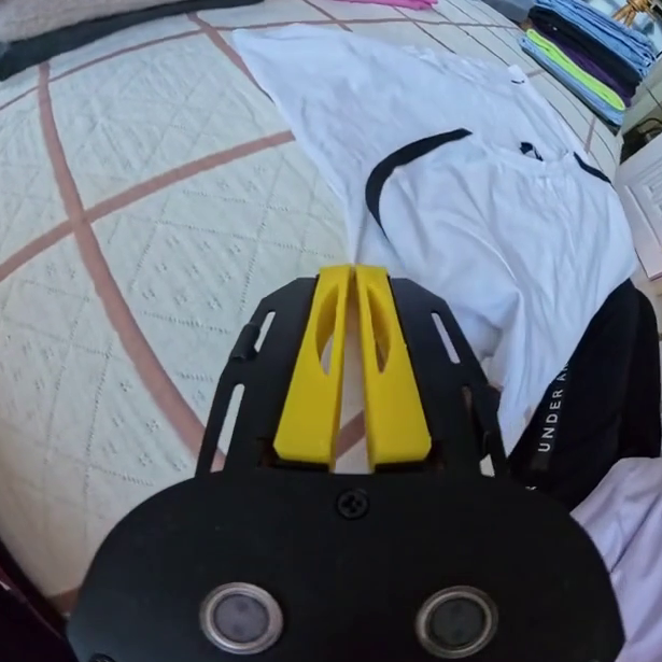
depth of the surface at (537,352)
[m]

In this image, the depth of the surface at (537,352) is roughly 0.22 meters.

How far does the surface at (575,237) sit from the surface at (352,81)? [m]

Measured point to point, the surface at (352,81) and the surface at (575,237) are 0.30 meters apart.

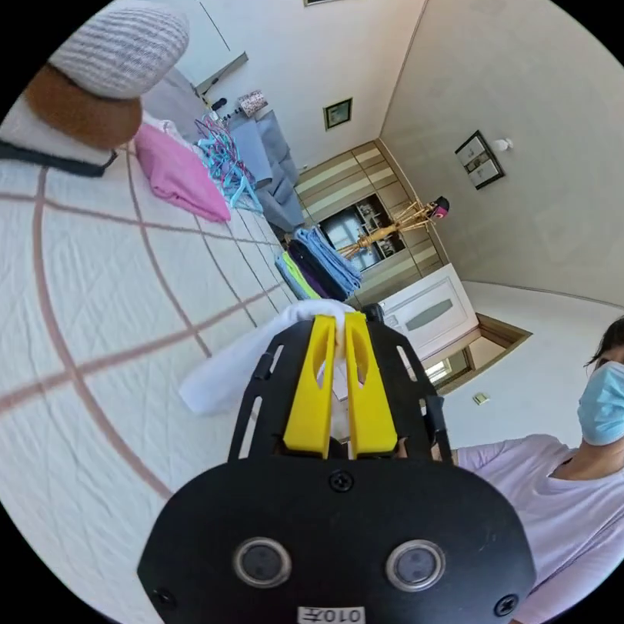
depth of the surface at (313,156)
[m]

In this image, the depth of the surface at (313,156) is roughly 3.25 meters.

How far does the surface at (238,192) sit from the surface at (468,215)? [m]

Measured point to point, the surface at (468,215) and the surface at (238,192) are 3.08 meters apart.

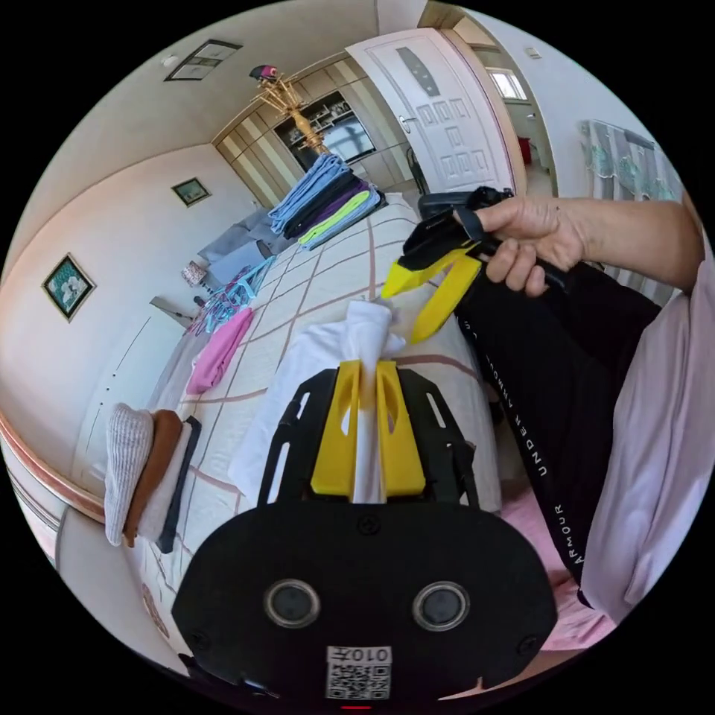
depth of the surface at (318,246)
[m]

In this image, the depth of the surface at (318,246) is roughly 0.76 meters.

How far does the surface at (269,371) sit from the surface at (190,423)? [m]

Measured point to point, the surface at (190,423) and the surface at (269,371) are 0.28 meters apart.

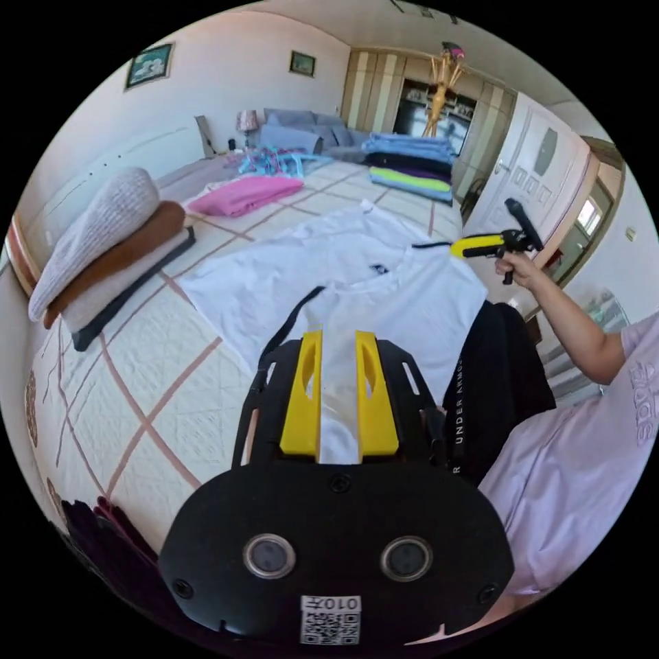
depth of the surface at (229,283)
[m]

In this image, the depth of the surface at (229,283) is roughly 0.29 meters.

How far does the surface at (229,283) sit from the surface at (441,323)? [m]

Measured point to point, the surface at (441,323) and the surface at (229,283) are 0.36 meters apart.

